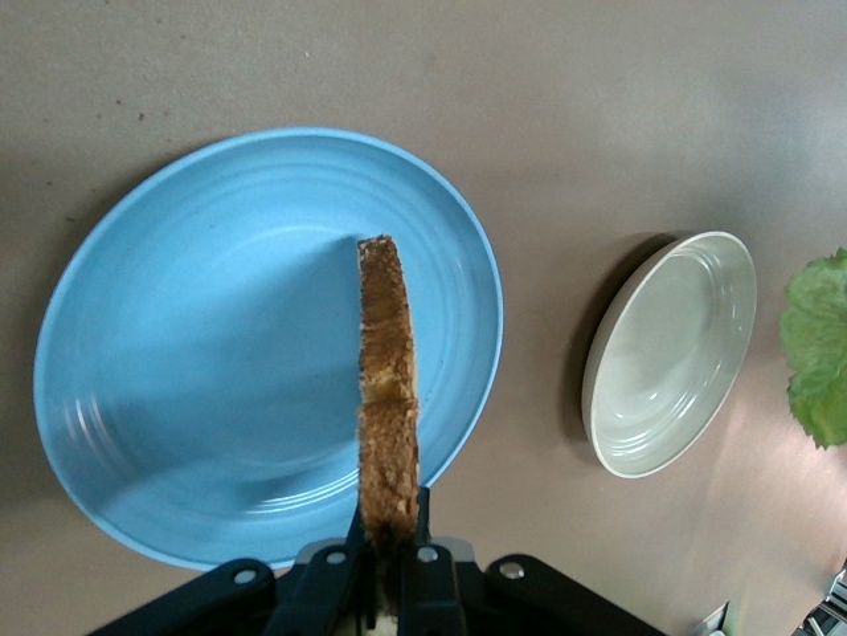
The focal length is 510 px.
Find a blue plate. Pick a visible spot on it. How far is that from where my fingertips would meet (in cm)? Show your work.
Where the fingertips would meet: at (395, 517), depth ≈ 16.4 cm
Blue plate: at (199, 351), depth ≈ 21.1 cm
Ahead = object depth - fingertip depth = 21.1 - 16.4 = 4.7 cm
Right of the fingertips ≈ -8.4 cm
Down from the fingertips ≈ -5.1 cm
Total distance = √(ahead² + right² + down²) = √(4.7² + (-8.4)² + (-5.1)²) = 10.9 cm
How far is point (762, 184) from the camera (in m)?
0.424
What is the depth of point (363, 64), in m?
0.217
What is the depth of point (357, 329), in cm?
25.0
